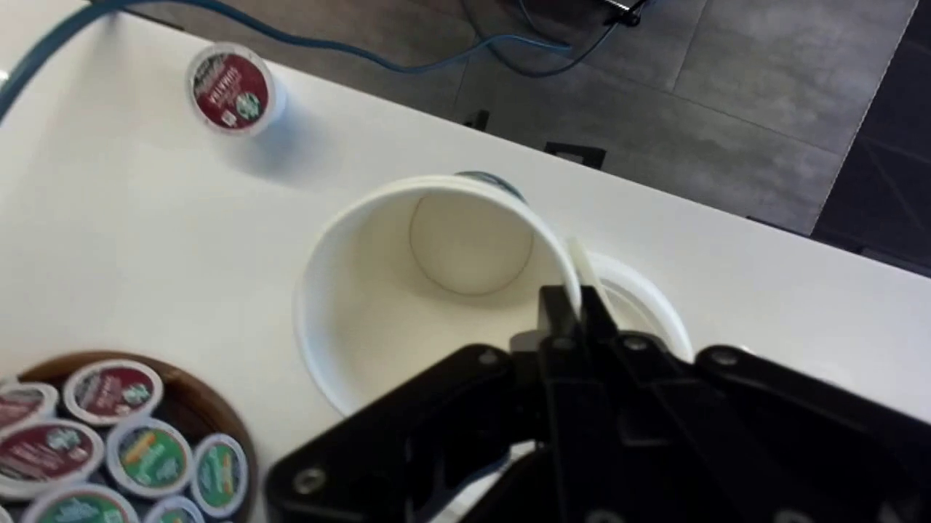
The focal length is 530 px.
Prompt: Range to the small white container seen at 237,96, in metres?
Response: The small white container seen at 237,96 sits 0.300 metres from the camera.

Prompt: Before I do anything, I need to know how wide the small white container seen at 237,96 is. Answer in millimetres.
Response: The width across the small white container seen at 237,96 works out to 49 millimetres.

